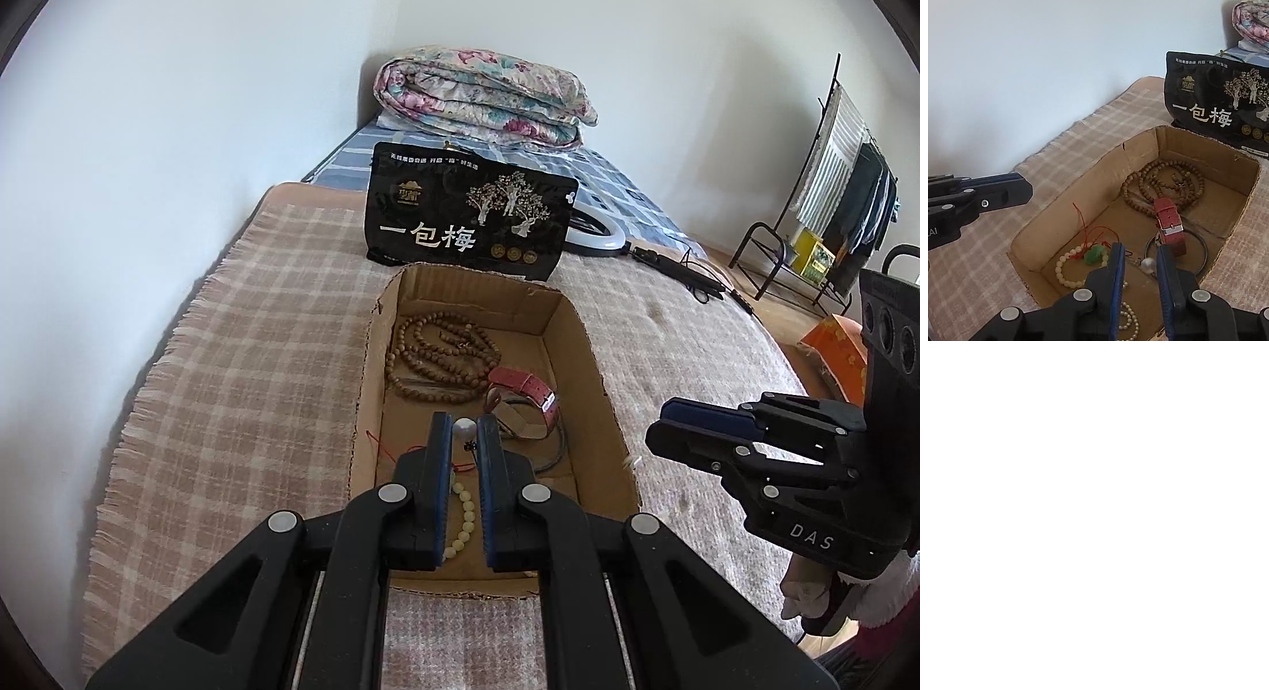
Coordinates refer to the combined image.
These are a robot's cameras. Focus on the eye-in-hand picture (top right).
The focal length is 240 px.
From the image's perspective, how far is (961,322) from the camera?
24.0 cm

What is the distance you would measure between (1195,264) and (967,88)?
0.444m

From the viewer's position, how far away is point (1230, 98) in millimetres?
318

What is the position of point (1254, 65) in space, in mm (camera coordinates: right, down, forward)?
(208, -153, 255)

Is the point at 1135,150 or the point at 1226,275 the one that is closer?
the point at 1226,275

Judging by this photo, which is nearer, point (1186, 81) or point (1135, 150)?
point (1135, 150)

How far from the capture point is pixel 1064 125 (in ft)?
1.754

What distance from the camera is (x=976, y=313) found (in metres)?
0.247

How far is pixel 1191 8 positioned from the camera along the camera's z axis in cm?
66.8

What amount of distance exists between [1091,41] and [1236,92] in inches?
13.67

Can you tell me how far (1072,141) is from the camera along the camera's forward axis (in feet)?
1.582

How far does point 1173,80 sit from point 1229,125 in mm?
127

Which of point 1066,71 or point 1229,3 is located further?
point 1229,3

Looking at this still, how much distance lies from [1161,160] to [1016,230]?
247 mm

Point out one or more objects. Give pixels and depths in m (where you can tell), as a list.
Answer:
- pale bead bracelet [1067, 267]
- red watch strap [1168, 224]: 0.209 m
- dark bangle [1203, 248]

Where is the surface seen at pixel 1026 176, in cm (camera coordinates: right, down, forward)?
(-13.7, 0.9, 43.4)

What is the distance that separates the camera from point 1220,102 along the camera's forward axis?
0.335 m

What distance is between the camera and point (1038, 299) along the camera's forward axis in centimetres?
18.2
